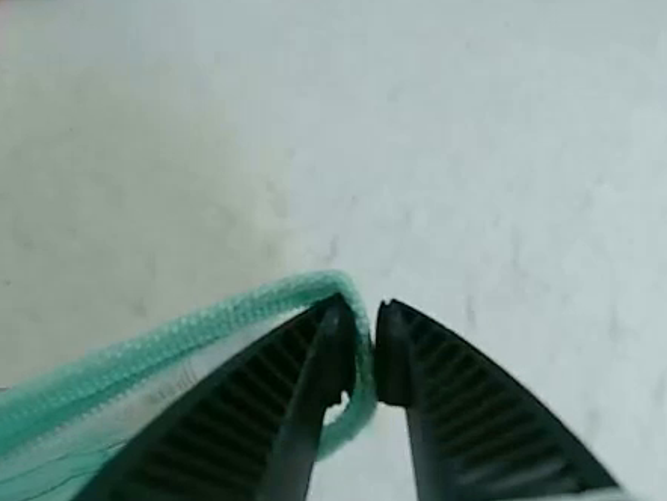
The spot at pixel 547,281 is at a depth of 0.327 meters.
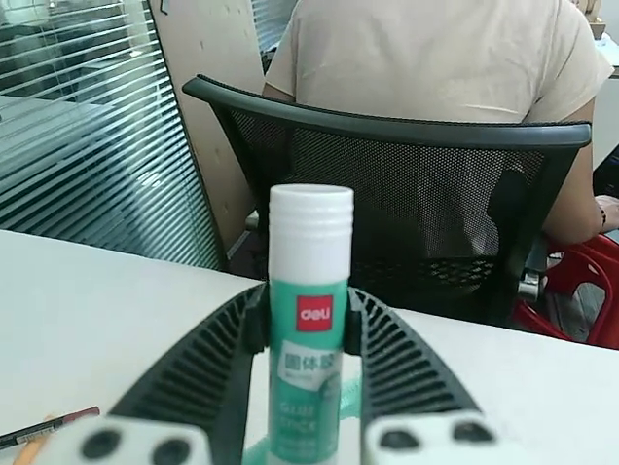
The spot at pixel 336,28 is at a depth of 0.613 meters.
